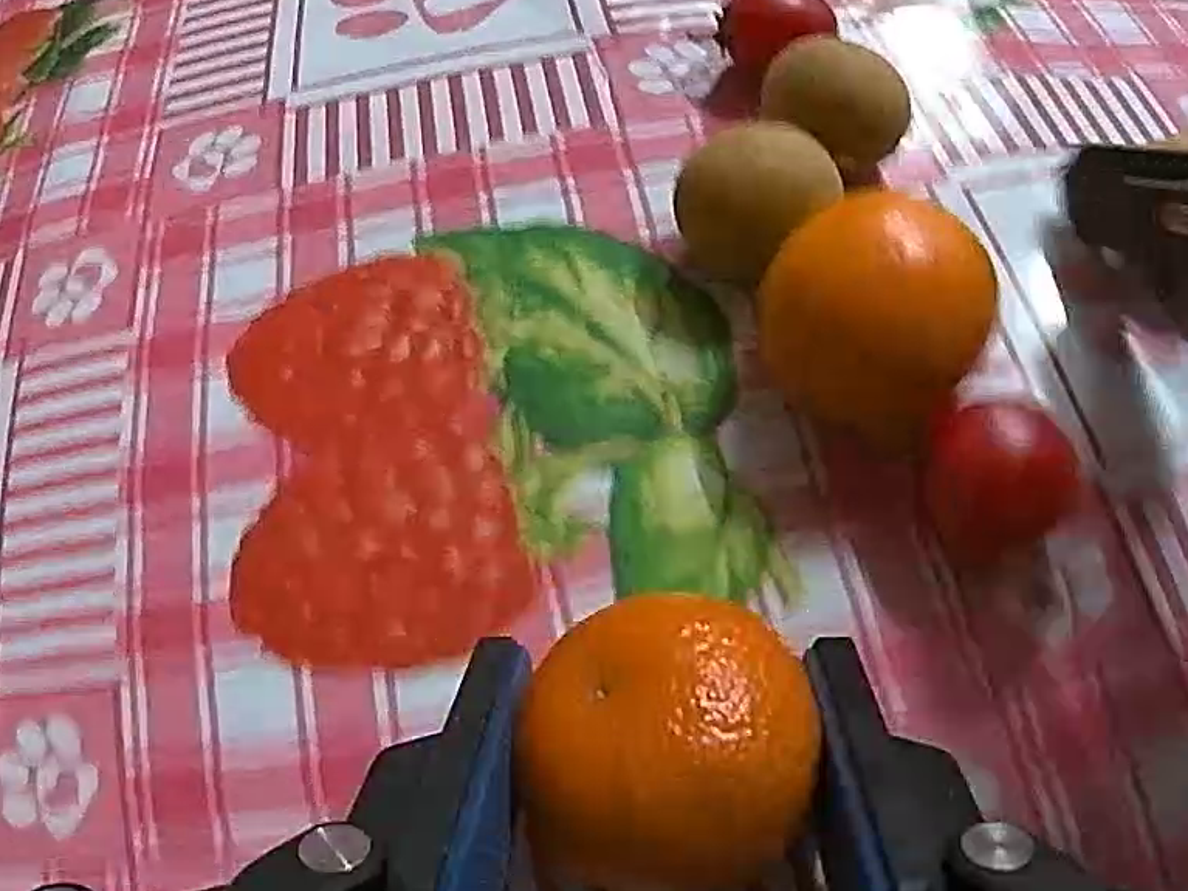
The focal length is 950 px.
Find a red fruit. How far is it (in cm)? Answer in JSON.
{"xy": [998, 459], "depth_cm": 12.2}
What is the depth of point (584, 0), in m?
0.198
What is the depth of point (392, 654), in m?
0.126
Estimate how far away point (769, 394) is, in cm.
14.8
